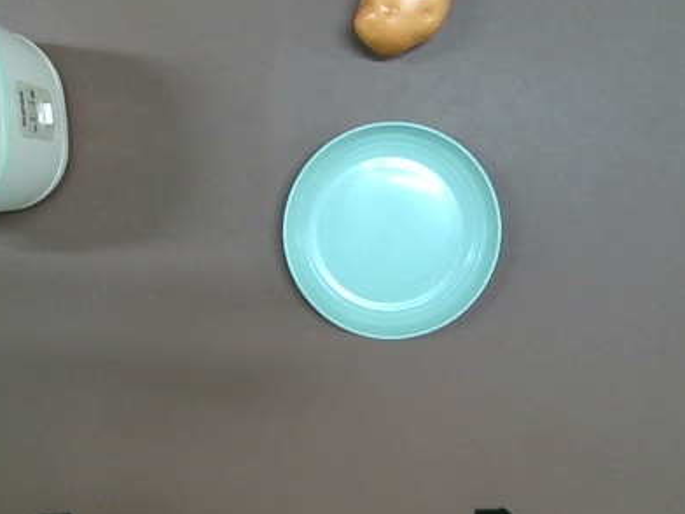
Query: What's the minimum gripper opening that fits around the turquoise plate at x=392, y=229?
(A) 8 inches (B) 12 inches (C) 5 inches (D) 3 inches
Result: (A)
